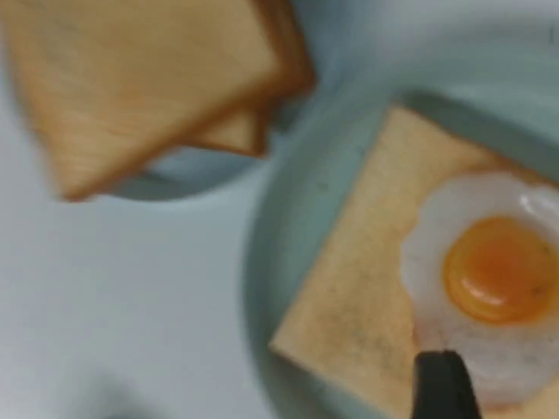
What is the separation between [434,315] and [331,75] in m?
0.108

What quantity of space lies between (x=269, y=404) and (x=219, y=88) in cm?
12.7

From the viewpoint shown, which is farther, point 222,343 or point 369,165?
point 222,343

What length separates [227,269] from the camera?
31.7cm

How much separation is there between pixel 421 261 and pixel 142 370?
0.150m

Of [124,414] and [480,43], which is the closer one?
[480,43]

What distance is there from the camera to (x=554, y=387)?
9.46 inches

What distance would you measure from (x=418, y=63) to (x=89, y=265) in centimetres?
18.6

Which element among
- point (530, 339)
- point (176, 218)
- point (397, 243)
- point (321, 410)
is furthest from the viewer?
point (176, 218)

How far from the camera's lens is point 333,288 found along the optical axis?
27.3 centimetres

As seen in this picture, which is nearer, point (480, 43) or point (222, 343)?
point (480, 43)

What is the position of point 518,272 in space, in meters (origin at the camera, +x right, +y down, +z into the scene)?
(0.083, 0.022, 0.238)

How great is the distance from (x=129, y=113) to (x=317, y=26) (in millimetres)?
88

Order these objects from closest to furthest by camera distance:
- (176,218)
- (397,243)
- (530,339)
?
(530,339) → (397,243) → (176,218)

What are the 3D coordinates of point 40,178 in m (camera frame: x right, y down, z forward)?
(-0.121, -0.015, 0.362)

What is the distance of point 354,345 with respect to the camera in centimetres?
26.9

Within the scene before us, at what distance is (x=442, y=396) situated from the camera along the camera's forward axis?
0.300 ft

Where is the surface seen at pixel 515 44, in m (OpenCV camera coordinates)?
(0.091, -0.063, 0.265)

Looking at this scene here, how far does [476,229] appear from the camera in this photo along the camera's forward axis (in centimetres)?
24.7

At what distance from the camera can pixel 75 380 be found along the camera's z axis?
34.3cm

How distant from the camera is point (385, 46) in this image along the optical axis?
0.296 m

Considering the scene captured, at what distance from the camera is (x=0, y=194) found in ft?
1.216

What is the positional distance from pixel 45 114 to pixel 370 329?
0.160 meters
